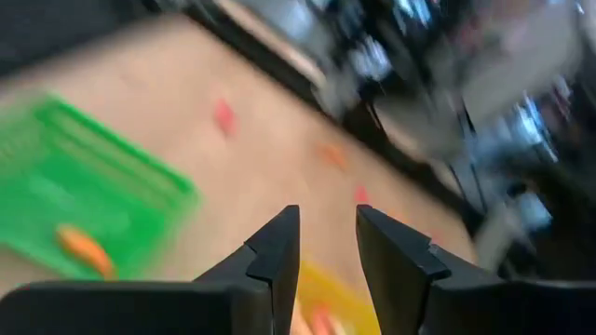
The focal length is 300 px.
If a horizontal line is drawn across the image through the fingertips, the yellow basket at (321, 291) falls below it.
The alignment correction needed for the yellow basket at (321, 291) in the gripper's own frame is 0.4 inches right and 6.6 inches down.
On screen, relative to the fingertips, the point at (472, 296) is lower.
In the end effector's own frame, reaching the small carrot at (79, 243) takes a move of 7.6 inches left, 3.4 inches down and 4.5 inches forward.
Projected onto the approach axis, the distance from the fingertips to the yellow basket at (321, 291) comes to 6.0 inches.
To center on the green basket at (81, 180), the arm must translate left.
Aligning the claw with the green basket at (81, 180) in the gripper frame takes 8.5 inches left and 1.9 inches down.
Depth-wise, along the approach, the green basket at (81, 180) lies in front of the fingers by 6.3 inches.
